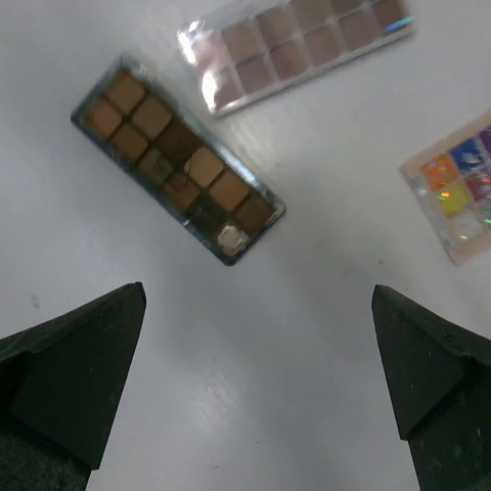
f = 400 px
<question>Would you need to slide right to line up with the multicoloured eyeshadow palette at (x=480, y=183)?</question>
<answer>Yes.</answer>
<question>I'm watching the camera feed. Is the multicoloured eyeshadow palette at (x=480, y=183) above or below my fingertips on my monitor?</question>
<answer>Above.</answer>
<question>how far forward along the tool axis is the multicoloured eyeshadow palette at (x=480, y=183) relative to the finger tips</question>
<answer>0.102 m.</answer>
